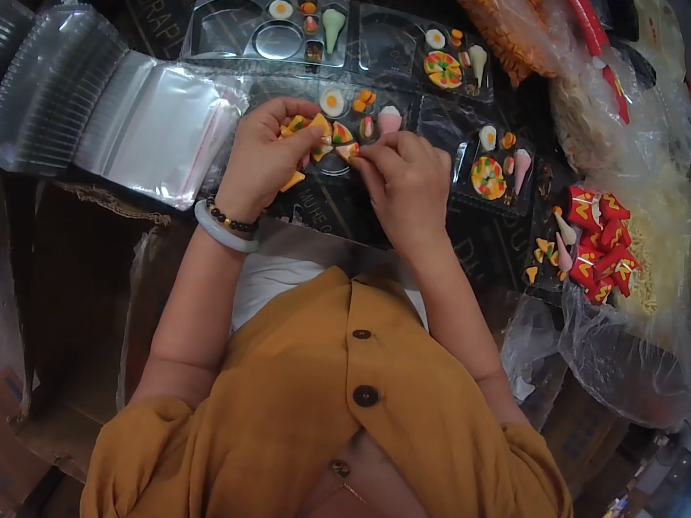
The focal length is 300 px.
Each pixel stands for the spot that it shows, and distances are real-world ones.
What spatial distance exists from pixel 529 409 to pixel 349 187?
0.96m

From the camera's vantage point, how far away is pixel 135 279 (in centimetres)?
26.9

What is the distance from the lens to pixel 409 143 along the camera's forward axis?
25.7 centimetres

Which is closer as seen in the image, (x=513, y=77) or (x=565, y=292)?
(x=513, y=77)

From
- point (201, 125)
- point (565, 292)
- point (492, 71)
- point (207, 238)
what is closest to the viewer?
point (207, 238)

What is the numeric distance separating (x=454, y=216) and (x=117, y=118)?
1.476ft

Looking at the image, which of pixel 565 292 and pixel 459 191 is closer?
pixel 459 191

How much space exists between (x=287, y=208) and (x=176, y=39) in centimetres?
27.8

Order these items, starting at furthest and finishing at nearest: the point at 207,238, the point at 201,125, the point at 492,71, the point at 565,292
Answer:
the point at 565,292 > the point at 492,71 > the point at 201,125 > the point at 207,238

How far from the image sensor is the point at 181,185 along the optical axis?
0.29 meters

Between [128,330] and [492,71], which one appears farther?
[492,71]

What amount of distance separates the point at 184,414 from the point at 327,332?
0.578 feet

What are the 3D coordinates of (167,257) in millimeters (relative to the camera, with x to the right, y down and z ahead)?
(-213, -1, 314)

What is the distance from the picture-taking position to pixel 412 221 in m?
0.26

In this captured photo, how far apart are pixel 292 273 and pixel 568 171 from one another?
0.51 metres

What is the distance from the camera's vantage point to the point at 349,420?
210mm

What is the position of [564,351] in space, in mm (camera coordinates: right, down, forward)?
(450, 182, 466)

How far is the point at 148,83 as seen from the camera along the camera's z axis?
0.838 ft

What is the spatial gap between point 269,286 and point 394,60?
362mm

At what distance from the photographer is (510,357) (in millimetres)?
694

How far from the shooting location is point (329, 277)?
41.2cm

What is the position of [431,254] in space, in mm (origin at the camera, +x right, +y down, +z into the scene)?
(81, -5, 276)

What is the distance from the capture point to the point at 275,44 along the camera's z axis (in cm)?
28.7
